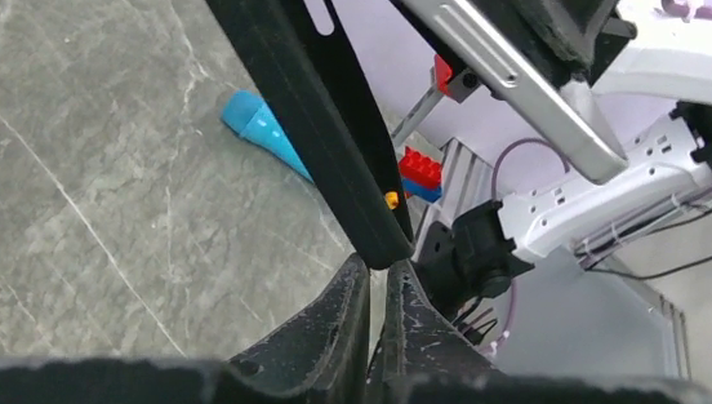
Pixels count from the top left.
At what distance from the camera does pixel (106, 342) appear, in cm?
45.5
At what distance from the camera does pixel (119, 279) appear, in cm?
48.5
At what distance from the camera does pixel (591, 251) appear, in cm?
89.0
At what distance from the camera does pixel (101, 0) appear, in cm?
63.5
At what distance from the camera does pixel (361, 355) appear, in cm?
8.5
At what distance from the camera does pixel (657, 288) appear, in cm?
101.2
